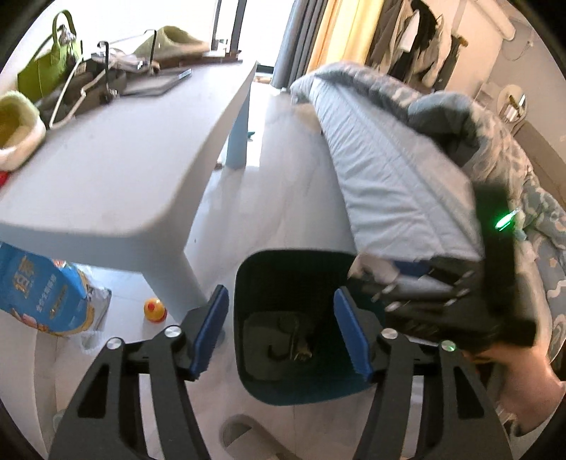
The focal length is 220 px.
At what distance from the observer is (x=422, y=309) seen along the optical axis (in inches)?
4.37

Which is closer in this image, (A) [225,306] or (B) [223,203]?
(A) [225,306]

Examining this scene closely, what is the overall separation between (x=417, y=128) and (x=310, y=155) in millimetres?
673

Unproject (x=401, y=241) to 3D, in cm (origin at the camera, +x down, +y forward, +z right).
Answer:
(1.1, 33.4, 20.7)

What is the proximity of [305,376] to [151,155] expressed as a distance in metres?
0.53

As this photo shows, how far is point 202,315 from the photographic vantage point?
87mm

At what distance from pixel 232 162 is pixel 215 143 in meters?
0.68

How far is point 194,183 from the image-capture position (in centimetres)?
15.3

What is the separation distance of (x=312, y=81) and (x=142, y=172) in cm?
117.8

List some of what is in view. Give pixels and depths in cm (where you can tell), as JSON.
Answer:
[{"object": "blue package", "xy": [42, 289]}, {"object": "yellow toy", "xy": [154, 310], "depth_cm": 45.1}, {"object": "green bag", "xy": [50, 67]}, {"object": "dark trash bin", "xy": [261, 374], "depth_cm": 43.7}, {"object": "pale blue table", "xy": [117, 170], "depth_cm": 12.7}]

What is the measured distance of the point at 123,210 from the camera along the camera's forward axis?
109 mm

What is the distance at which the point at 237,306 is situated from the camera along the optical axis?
27.7 centimetres

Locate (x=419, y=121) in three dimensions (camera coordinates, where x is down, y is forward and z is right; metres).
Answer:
(-0.245, 0.354, 0.300)

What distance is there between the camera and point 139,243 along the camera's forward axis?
0.359ft

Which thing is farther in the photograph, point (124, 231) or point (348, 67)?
point (348, 67)

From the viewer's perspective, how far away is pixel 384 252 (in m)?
0.37

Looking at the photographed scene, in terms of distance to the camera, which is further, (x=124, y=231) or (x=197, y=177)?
(x=197, y=177)

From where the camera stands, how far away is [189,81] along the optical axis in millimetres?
266
